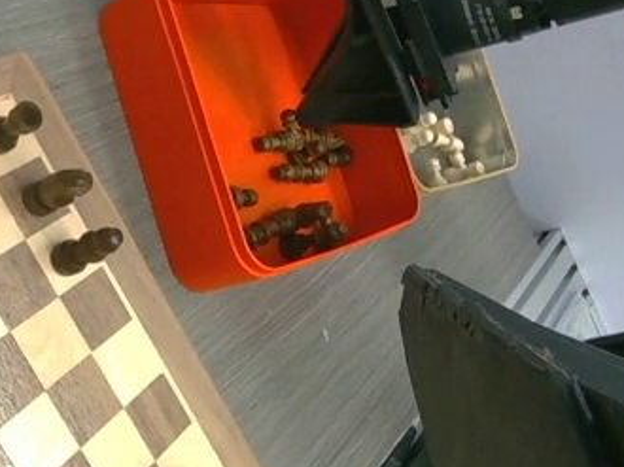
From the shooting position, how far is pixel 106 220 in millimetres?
361

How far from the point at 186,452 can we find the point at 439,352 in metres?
0.264

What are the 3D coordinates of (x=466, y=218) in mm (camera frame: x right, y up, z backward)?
(136, 15, -695)

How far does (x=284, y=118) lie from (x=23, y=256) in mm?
235

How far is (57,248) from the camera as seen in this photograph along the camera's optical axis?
33.1 centimetres

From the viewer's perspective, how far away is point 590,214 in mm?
816

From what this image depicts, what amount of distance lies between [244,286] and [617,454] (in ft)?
1.266

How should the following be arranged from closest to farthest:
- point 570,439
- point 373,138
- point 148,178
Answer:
point 570,439
point 148,178
point 373,138

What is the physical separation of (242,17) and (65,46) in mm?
158

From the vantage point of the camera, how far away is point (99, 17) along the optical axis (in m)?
0.417

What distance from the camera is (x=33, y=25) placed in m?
0.380

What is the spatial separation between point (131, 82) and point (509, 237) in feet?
1.499

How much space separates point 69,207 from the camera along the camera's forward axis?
1.132 ft

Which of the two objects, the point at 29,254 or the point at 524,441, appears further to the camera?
the point at 29,254

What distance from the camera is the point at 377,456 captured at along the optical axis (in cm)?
52.0

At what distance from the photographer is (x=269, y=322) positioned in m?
0.469

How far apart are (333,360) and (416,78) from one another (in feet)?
0.640

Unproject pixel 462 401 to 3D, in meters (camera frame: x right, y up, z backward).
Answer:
(0.023, -0.026, -0.122)

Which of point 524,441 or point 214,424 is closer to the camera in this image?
point 524,441

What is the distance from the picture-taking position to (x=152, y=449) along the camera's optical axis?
1.153ft

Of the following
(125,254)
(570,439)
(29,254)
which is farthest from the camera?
(125,254)

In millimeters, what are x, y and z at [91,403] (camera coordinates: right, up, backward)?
(-100, -78, -332)
